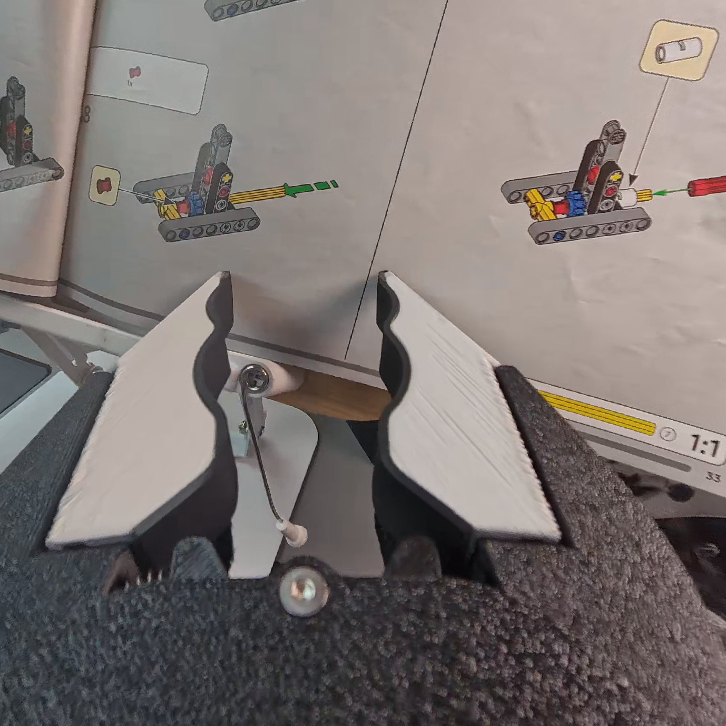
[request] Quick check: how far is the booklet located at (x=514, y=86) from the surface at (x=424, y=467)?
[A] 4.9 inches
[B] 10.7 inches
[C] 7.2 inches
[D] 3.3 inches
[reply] A
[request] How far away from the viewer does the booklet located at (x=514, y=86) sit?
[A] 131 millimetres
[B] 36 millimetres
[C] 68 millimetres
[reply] A
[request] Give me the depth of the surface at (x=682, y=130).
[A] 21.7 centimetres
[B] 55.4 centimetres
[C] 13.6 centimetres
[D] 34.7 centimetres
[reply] C
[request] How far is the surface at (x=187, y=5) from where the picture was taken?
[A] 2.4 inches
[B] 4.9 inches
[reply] B
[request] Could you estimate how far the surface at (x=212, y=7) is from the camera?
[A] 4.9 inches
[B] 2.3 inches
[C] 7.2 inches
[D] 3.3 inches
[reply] A
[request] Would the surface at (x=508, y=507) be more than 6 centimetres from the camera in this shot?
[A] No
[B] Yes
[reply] B
